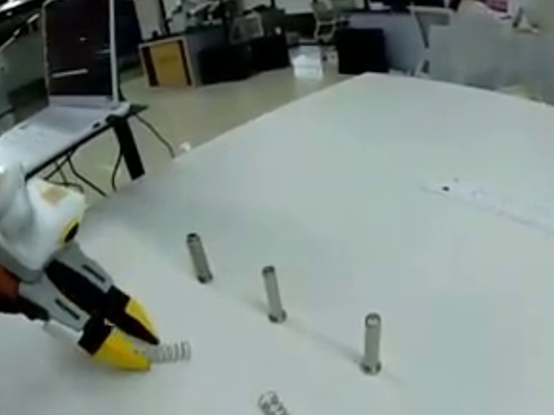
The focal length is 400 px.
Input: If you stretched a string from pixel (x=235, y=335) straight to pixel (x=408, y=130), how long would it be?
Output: Around 54.7 centimeters.
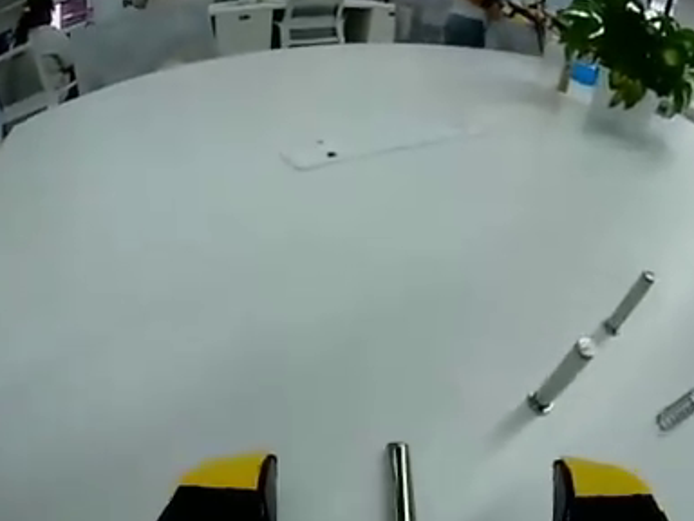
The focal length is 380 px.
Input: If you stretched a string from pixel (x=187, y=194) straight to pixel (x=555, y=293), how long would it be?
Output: Around 33.1 centimeters.
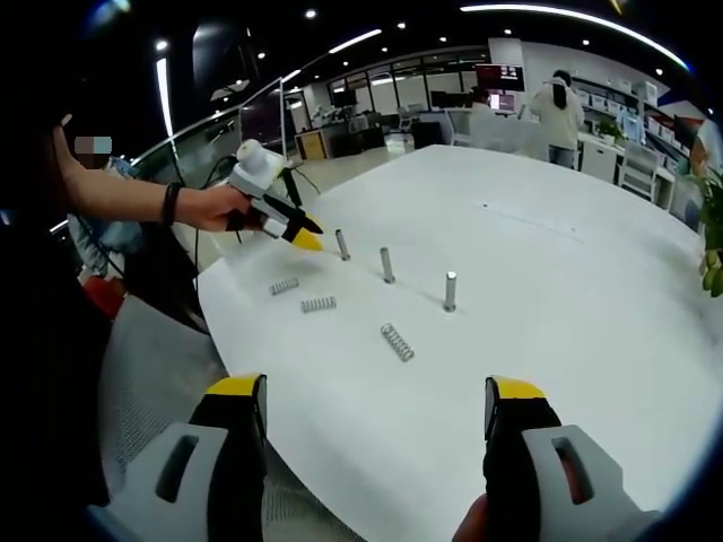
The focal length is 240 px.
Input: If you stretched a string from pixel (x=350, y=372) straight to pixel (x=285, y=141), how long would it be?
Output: Around 54.1 centimeters.
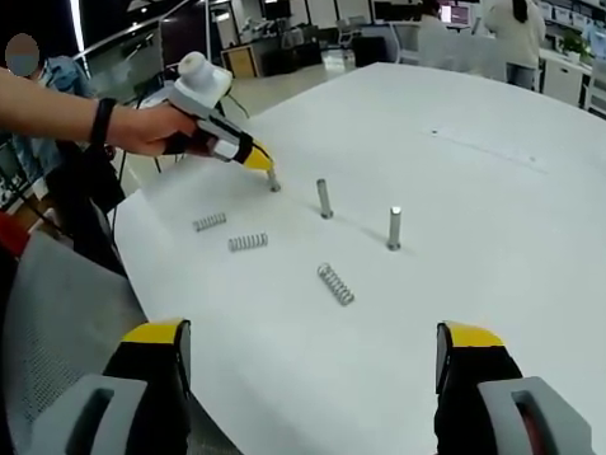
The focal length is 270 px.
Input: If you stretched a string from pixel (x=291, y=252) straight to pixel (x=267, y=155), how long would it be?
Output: Around 15.0 centimeters.
